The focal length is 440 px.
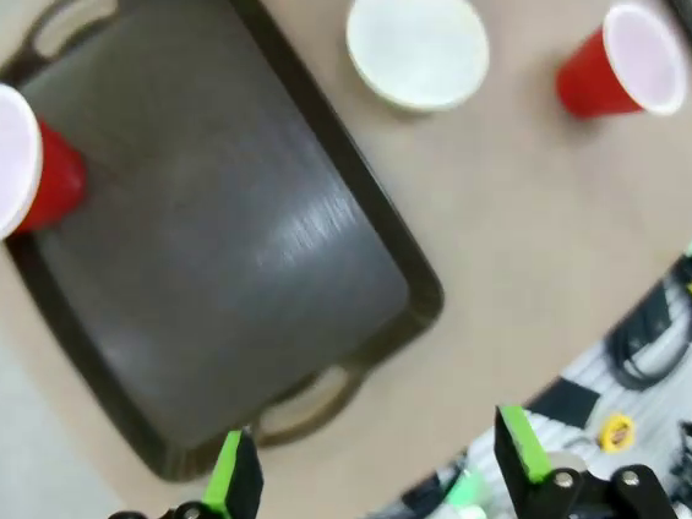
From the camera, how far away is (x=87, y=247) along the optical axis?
303mm

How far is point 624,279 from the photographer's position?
0.39 meters

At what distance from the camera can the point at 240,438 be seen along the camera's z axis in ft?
0.39

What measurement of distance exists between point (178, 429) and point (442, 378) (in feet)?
0.75

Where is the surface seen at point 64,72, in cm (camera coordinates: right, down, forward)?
(-22.6, -15.0, 28.4)

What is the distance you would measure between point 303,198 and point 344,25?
5.69 inches

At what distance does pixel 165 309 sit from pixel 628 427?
2.213 ft

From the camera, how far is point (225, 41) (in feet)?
1.02

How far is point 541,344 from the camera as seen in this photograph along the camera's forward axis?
0.38 meters

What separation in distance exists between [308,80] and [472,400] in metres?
0.30

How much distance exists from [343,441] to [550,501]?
0.31m

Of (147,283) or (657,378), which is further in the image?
(657,378)

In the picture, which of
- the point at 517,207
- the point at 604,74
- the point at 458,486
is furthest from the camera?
the point at 458,486

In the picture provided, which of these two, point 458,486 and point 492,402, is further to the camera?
point 458,486

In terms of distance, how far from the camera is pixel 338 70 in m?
0.32

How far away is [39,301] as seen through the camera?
0.29 meters

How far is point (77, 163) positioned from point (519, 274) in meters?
0.37

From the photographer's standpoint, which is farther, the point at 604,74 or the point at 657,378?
the point at 657,378

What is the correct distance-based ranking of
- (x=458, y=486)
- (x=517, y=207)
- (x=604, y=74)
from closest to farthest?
(x=604, y=74), (x=517, y=207), (x=458, y=486)

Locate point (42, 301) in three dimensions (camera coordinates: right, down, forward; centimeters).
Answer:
(-24.2, 3.4, 29.6)

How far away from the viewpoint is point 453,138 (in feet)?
1.13

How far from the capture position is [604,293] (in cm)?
38.6

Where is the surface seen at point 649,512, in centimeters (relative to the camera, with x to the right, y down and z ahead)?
(6.4, 5.3, 6.7)
